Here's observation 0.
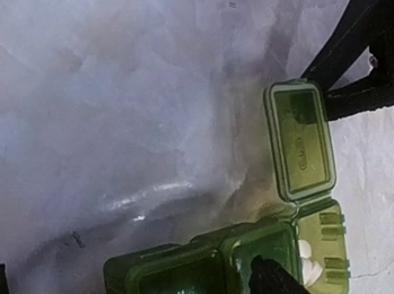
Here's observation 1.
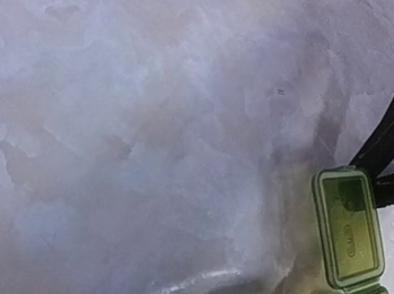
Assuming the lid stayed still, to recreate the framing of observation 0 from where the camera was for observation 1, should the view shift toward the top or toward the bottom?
Toward the bottom.
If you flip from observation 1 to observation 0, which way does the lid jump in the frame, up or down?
Up.
